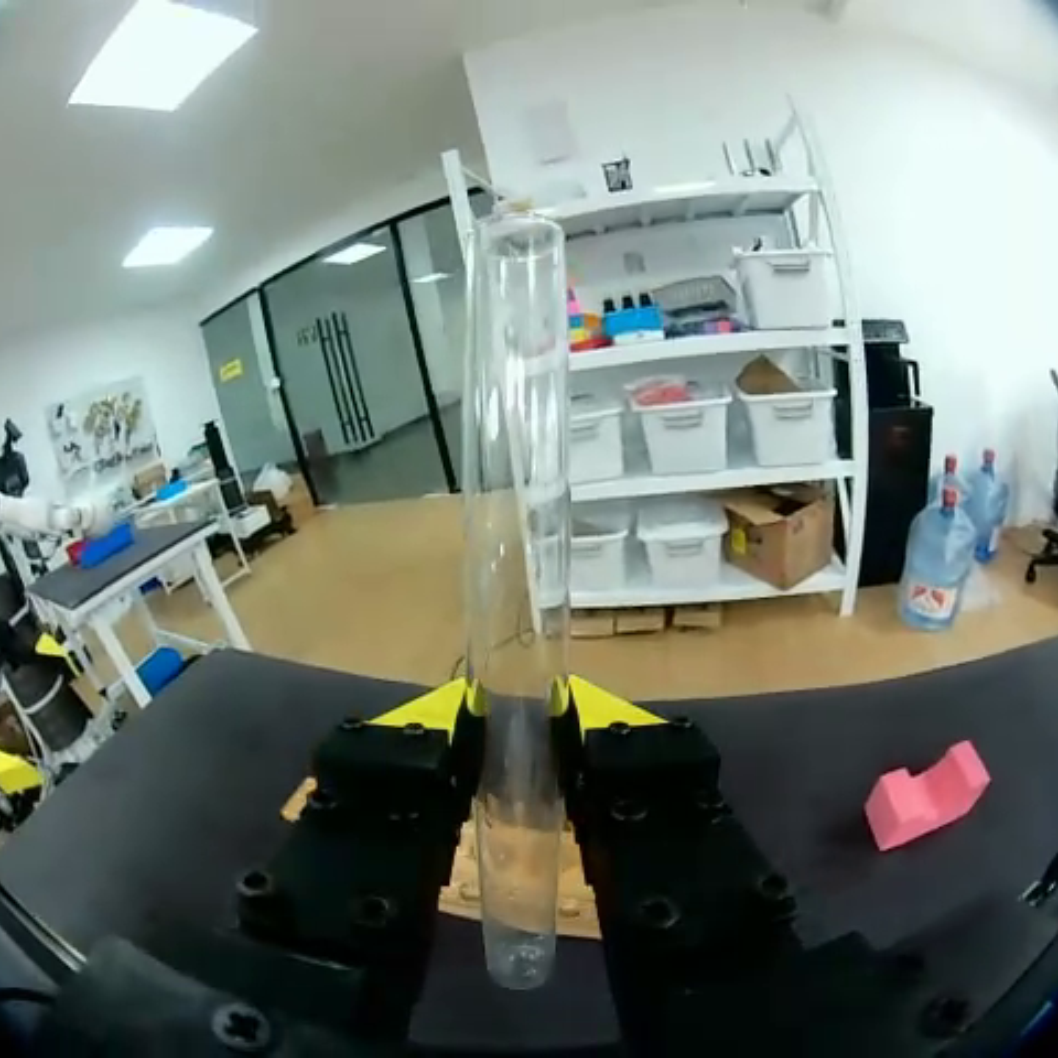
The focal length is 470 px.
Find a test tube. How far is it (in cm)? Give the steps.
Location: (512, 552)
Edges: (465, 596), (566, 594)
Span in pixels = sqrt((566 - 465)^2 + (596 - 594)^2) = 101 px
Real span: about 2.1 cm
Distance from the camera = focal length * real span / span in pixels = 470 * 2.1 / 101 = 9.8 cm
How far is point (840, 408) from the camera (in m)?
1.365
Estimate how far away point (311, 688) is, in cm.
45.5
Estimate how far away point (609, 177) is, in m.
1.117
